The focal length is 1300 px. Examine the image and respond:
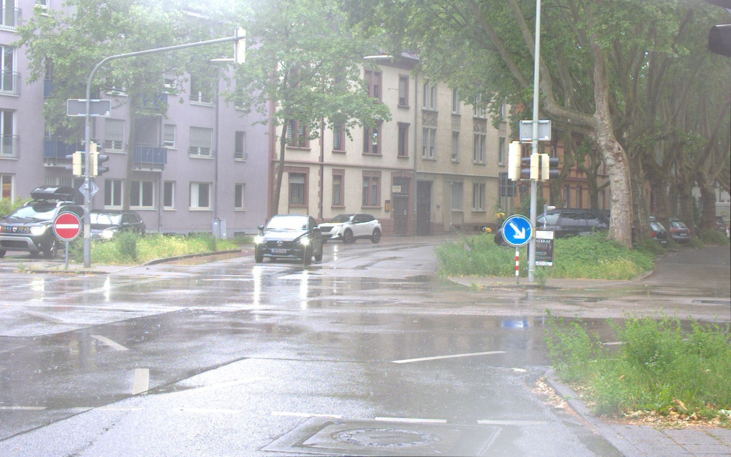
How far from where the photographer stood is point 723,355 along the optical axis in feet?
37.9

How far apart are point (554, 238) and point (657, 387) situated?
22049 millimetres

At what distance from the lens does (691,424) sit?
9.20 m

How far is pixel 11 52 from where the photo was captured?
186ft

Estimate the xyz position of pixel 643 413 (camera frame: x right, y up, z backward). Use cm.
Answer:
(201, -135, -936)

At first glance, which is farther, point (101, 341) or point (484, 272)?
point (484, 272)

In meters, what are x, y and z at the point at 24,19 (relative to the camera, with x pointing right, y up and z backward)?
(-14.83, 8.91, -57.16)

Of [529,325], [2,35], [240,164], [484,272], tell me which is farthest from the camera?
[240,164]

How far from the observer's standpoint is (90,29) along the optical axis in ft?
197

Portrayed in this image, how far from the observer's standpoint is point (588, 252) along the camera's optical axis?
35.1 m

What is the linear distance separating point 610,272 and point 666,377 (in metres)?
22.3

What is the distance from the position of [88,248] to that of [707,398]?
27349 millimetres

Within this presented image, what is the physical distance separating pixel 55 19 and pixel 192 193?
16.4 meters

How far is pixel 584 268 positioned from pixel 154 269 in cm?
1073

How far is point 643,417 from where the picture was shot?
9.25 meters

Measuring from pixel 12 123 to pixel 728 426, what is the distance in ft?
167

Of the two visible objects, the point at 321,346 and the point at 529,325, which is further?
the point at 529,325

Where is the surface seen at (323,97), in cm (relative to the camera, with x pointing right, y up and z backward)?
(-192, 606, -6284)

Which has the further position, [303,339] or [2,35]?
[2,35]

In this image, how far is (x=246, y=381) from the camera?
11.0m

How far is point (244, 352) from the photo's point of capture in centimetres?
1287

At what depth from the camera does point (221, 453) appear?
25.7 feet

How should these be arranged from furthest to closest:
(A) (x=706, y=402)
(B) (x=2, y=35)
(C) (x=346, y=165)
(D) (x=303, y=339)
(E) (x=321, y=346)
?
(C) (x=346, y=165), (B) (x=2, y=35), (D) (x=303, y=339), (E) (x=321, y=346), (A) (x=706, y=402)
